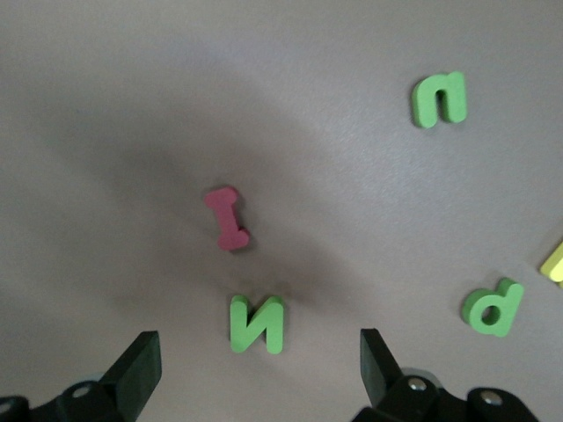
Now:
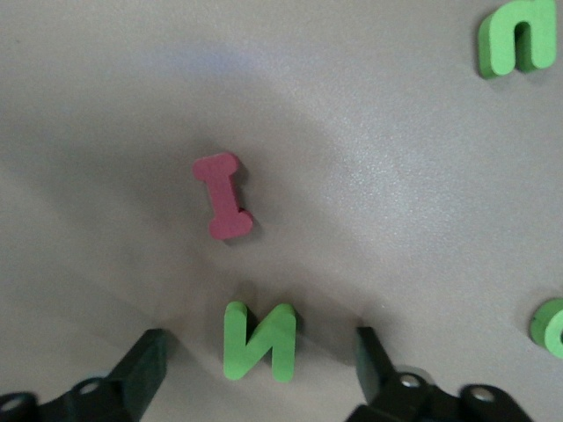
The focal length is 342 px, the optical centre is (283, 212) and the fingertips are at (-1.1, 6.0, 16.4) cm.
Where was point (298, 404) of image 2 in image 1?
[287, 371]
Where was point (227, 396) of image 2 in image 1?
[233, 365]
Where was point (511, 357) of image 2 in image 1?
[448, 333]
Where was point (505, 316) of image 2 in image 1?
[442, 302]
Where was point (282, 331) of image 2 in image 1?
[274, 317]
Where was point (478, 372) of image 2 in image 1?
[424, 345]
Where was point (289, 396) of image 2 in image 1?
[281, 364]
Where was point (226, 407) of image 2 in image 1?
[233, 373]
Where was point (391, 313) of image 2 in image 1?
[356, 302]
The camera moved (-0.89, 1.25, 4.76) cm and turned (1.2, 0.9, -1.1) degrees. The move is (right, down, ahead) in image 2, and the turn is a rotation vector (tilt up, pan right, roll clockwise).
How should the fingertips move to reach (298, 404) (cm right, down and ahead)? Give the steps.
In image 1: (287, 371)
Lens distortion: small, but there's too little parallax to triangulate reliably
Depth ≈ 15.1 cm
Right of the camera = (x - centre x) · depth / focal length = (298 - 283) · 15.1 / 342 = 0.7 cm
Down from the camera = (y - centre y) · depth / focal length = (404 - 212) · 15.1 / 342 = 8.5 cm
Offset = (right, down, depth) - fingertips = (0.7, 8.5, 15.1) - (-1.1, 6.0, 16.4) = (1.8, 2.5, -1.3) cm
Is that point where the fingertips would close? no
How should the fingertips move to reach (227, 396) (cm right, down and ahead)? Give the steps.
In image 1: (233, 365)
Lens distortion: small
Corrected for the turn = (233, 365) rotated by (-1.2, -0.9, 1.1) degrees = (224, 373)
Shift in y = 373 - 396 = -23 px
Pixels from centre = 373 - 212 = 161 px
Depth = (focal length · move down - pixels from centre · move ahead) / shift = (342 · 1.25 - 161 · 4.76) / (-23) = (427.5 - 766.36) / (-23) = -338.86 / (-23) = 14.7 cm
Right of the camera = (x - centre x) · depth / focal length = (227 - 283) · 14.7 / 342 = -2.4 cm
Down from the camera = (y - centre y) · depth / focal length = (396 - 212) · 14.7 / 342 = 7.9 cm
Offset = (right, down, depth) - fingertips = (-2.4, 7.9, 14.7) - (-1.1, 6.0, 16.4) = (-1.3, 1.9, -1.7) cm
Is that point where the fingertips would close? maybe
